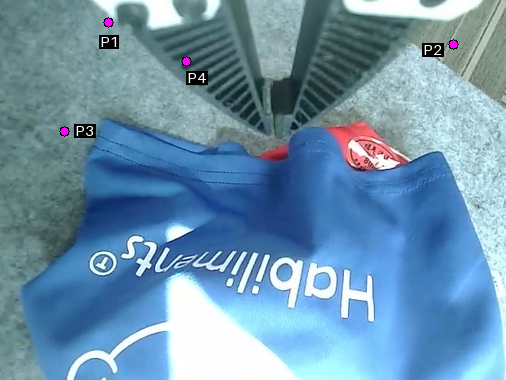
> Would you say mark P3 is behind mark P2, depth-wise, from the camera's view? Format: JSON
{"answer": false}
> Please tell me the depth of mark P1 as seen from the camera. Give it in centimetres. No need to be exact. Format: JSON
{"answer_cm": 23}
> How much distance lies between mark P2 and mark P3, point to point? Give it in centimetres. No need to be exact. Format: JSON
{"answer_cm": 119}
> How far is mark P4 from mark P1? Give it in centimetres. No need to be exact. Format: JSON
{"answer_cm": 17}
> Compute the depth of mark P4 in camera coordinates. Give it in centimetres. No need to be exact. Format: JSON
{"answer_cm": 9}
